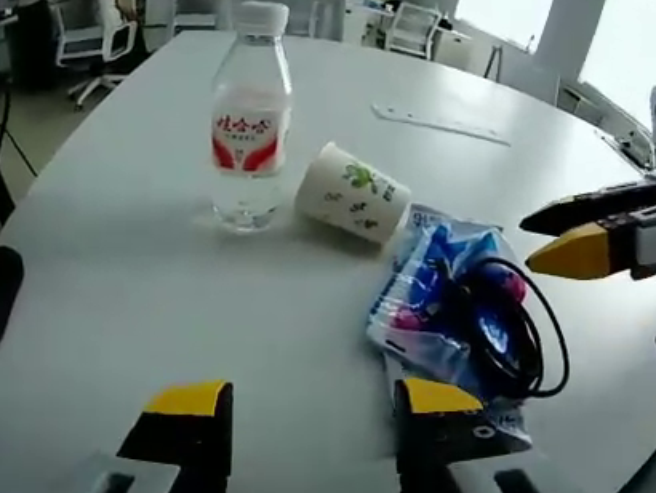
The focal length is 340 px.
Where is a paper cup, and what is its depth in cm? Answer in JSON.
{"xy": [344, 194], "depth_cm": 25.5}
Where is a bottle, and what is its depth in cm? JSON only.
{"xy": [252, 79], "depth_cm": 19.1}
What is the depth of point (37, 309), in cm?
18.0
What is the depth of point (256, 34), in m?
0.174
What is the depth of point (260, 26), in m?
0.170
